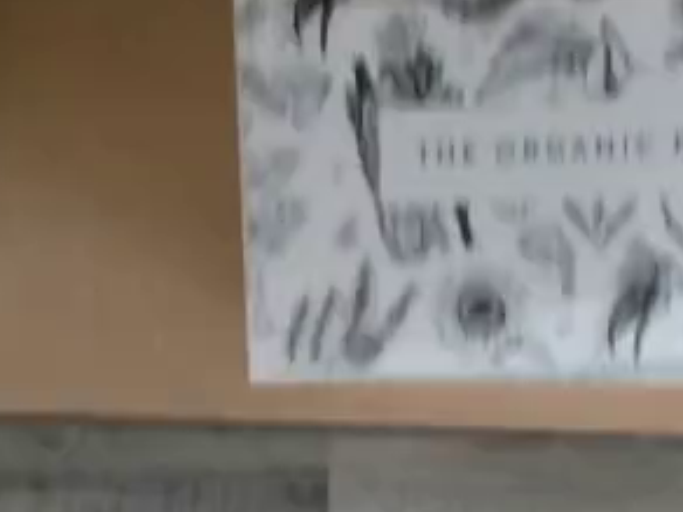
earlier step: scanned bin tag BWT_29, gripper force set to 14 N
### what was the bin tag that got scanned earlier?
BWT_29

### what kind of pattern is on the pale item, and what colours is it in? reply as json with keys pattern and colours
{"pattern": "plant-like illustrations", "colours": ["black", "grey", "white"]}

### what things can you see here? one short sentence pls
there's a white printed item with lettering on a tan board-like surface, with a greyish surface below it.

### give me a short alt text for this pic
blurry close-up of a printed item on a tan surface

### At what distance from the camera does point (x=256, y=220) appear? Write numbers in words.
Twenty-one centimetres

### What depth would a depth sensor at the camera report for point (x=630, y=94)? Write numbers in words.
Twenty-one centimetres

